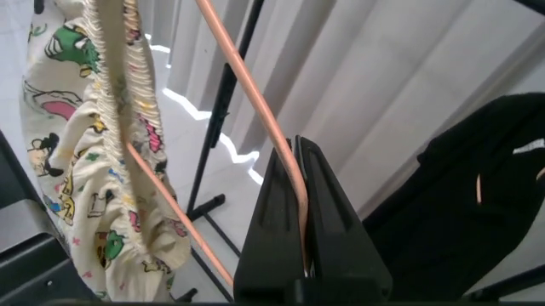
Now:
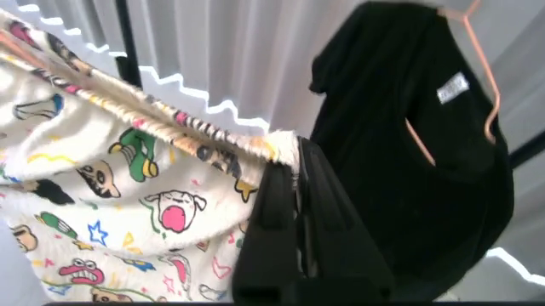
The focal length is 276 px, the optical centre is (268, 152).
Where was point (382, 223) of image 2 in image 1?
[441, 274]
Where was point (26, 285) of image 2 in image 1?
hidden
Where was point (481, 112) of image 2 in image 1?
out of view
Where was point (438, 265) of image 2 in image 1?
out of view
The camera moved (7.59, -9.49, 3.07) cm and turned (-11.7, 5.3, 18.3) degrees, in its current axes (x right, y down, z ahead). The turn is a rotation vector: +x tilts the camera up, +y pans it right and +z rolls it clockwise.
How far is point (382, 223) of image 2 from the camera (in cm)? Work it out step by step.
In image 1: (441, 274)
Lens distortion: small
Without the rotation = (441, 274) rotated by (11.7, -5.3, -18.3) degrees = (419, 158)
Shift in y = 158 − 223 = -65 px
Pixels from centre = 158 − 152 = 6 px
Depth = (focal length × move down − pixels from centre × move ahead) / shift = (276 × (-9.49) − 6 × 3.07) / (-65) = (-2619.24 − 18.42) / (-65) = -2637.66 / (-65) = 40.6 cm
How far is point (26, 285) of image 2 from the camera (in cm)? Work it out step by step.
In image 1: hidden, so can't triangulate
Depth by eye ≈ 89.7 cm
